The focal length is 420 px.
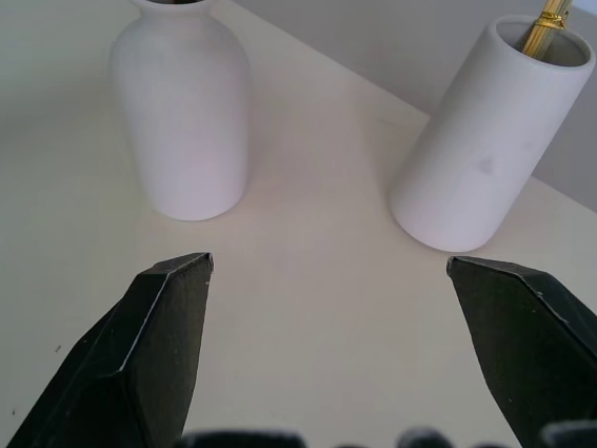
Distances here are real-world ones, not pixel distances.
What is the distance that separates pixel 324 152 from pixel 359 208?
0.210 ft

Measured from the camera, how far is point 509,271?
0.266 ft

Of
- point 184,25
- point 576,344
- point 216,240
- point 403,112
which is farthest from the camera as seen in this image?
point 403,112

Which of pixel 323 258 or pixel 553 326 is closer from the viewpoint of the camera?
pixel 553 326

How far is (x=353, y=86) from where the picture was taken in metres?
0.42

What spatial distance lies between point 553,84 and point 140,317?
0.767 feet

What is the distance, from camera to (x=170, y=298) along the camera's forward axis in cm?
7.4

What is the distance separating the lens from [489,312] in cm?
8.7

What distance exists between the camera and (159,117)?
0.759 feet

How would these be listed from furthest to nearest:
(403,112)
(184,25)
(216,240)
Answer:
1. (403,112)
2. (216,240)
3. (184,25)

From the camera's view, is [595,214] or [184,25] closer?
[184,25]

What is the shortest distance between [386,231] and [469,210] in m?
0.06

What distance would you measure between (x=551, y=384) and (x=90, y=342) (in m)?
0.07

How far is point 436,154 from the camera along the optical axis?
0.865 feet

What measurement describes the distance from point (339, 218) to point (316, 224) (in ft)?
0.06

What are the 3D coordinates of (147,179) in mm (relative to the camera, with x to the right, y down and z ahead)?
(-100, -29, 275)

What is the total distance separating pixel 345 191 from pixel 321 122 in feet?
0.27

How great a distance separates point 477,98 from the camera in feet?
0.76

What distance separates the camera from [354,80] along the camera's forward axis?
431mm

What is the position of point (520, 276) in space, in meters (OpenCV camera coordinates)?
(0.041, 0.010, 0.077)

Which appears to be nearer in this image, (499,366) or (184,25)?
(499,366)

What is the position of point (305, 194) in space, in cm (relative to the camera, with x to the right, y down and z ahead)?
(0.6, -2.3, 32.6)

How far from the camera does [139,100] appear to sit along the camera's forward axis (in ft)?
0.75
